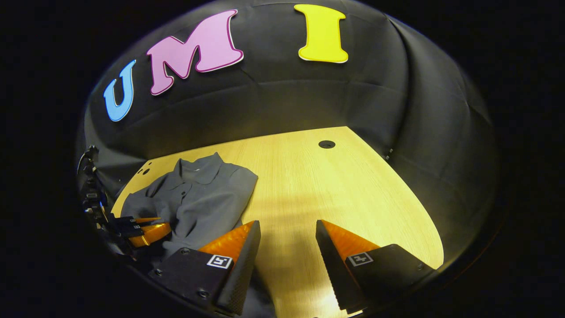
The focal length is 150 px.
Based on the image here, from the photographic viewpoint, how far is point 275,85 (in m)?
0.385

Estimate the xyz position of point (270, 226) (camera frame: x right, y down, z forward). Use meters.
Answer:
(-0.021, 0.133, 0.219)

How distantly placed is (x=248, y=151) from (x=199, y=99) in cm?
27.3

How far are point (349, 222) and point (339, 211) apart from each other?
0.030m

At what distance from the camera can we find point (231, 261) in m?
0.062

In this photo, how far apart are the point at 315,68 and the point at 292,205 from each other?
430 millimetres

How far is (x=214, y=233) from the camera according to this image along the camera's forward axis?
0.178 meters

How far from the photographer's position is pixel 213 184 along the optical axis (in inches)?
13.68

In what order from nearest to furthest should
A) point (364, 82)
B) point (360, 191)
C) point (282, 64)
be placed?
point (360, 191) < point (282, 64) < point (364, 82)

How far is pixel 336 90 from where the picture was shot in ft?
1.342

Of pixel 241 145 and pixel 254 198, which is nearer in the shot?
pixel 254 198

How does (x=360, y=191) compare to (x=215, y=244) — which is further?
(x=360, y=191)

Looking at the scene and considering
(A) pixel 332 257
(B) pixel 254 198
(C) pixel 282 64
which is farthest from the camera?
(C) pixel 282 64

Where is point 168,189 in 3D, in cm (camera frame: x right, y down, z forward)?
(-37.8, 11.2, 34.7)

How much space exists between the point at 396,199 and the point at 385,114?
0.405 m

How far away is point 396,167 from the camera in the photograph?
0.459 meters

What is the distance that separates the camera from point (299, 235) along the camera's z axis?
0.649 feet

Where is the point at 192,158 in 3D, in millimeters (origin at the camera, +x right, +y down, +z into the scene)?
(-363, -5, 491)

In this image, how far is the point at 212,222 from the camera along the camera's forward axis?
0.198 m

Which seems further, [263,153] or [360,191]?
[263,153]

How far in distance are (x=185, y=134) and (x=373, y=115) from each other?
768 mm

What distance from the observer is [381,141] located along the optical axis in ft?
1.636

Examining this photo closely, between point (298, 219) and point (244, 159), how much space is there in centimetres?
28.1
